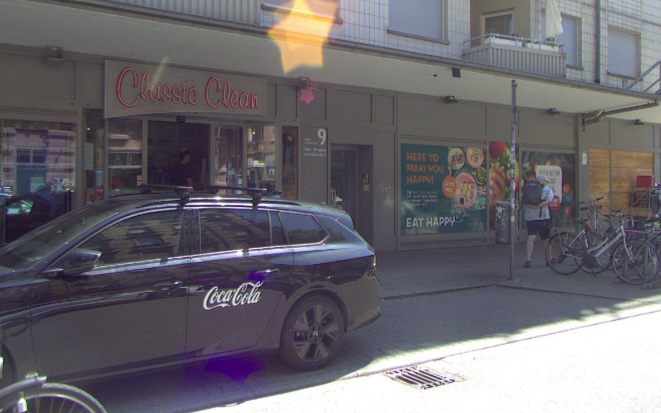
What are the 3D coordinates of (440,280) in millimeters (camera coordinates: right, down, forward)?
(1675, 1082, 8721)

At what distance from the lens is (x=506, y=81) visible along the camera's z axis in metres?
12.2

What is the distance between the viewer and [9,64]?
7.75 metres

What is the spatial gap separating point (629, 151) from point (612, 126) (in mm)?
1279

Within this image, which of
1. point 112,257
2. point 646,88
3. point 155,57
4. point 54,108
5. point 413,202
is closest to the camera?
point 112,257

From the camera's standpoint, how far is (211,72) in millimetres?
9523

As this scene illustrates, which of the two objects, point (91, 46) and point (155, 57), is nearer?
point (91, 46)

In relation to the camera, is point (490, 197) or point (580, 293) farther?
point (490, 197)

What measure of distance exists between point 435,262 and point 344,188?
8.77 feet

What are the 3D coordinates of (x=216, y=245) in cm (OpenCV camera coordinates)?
(-93, 31, 445)

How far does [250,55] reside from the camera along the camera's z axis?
9.19 meters

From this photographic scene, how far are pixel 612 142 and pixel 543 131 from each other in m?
3.21

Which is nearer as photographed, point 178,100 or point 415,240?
point 178,100

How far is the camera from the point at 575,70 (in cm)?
1526

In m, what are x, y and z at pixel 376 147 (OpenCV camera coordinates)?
(0.99, -1.26, 12.19)

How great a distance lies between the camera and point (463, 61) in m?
10.5

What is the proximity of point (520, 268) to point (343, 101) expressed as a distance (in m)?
4.60

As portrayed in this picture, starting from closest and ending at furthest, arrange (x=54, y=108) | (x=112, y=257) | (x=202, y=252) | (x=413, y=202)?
1. (x=112, y=257)
2. (x=202, y=252)
3. (x=54, y=108)
4. (x=413, y=202)

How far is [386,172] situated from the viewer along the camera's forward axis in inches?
478

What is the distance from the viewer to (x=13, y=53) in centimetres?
781

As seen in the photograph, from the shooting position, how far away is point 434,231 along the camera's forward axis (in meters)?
12.9

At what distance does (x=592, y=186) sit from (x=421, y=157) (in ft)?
22.2

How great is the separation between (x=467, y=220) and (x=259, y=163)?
541 cm
